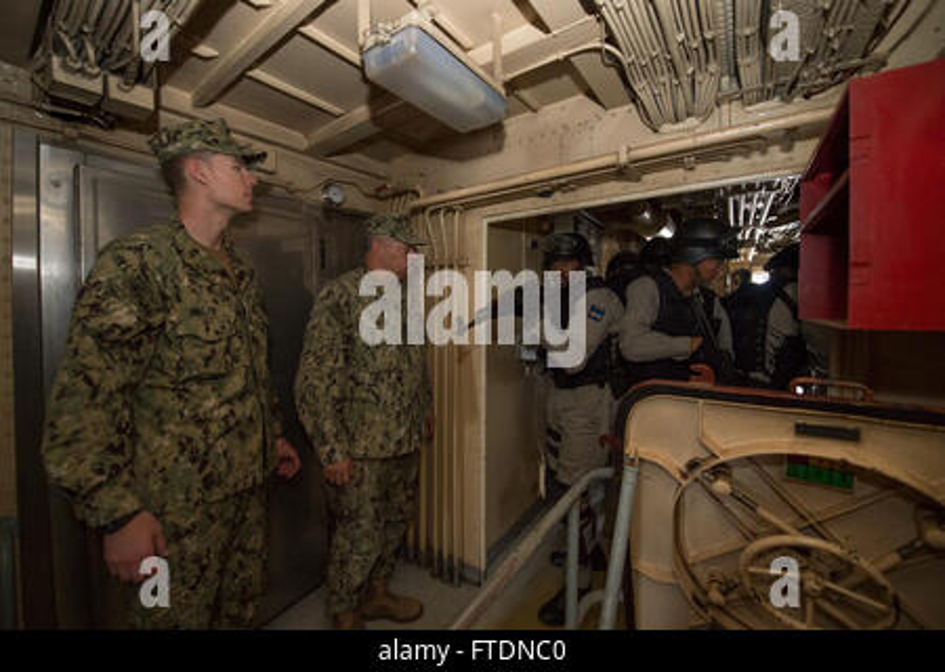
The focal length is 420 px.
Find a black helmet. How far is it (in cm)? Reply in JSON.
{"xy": [704, 240], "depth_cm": 182.0}
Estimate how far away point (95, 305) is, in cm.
96.2
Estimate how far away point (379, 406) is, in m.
1.536
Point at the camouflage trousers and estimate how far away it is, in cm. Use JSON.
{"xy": [368, 526], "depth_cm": 152.2}
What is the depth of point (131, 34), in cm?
109.3
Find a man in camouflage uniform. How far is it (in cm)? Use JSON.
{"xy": [173, 397], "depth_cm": 107.9}
